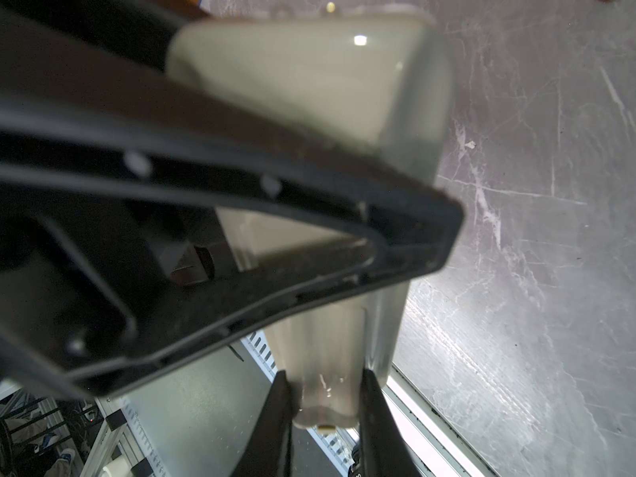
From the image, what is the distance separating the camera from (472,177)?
22.3 cm

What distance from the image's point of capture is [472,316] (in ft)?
0.763

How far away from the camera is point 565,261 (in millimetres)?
196

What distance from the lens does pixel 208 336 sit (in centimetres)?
5.7

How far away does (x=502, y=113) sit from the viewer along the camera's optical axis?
20.8 centimetres

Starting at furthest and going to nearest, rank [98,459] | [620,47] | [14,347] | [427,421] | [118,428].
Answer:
1. [98,459]
2. [118,428]
3. [427,421]
4. [620,47]
5. [14,347]

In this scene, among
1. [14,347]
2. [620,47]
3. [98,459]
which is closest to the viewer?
[14,347]

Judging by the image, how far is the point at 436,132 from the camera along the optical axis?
0.044 metres

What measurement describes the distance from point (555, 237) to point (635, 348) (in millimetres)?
87

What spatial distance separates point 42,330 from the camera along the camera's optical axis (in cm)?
4.5

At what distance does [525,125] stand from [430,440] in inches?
11.07

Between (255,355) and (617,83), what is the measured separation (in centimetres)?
43.2

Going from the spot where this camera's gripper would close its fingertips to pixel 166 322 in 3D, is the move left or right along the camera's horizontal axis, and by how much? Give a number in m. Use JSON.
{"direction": "left", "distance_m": 0.035}

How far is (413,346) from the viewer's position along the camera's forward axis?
262 mm

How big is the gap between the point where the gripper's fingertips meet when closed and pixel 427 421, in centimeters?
23.2

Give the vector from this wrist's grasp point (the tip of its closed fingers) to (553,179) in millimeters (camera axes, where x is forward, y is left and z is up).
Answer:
(100, -177, 91)

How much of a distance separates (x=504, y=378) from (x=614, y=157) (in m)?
0.180

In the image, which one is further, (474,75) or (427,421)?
(427,421)

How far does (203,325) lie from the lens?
5.4 centimetres

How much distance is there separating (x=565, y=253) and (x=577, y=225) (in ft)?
0.070

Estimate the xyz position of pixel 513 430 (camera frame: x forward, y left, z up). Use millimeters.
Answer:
(224, -168, -154)

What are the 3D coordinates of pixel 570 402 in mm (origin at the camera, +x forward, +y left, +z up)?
(203, -199, -121)

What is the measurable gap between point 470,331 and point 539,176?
13.4 cm

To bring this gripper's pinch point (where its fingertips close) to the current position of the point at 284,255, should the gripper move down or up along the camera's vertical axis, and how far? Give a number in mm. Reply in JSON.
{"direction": "up", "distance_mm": 45}

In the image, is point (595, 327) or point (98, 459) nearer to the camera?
point (595, 327)

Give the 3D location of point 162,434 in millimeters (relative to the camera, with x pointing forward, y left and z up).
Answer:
(503, 276, -326)

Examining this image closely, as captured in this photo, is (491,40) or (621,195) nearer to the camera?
(621,195)
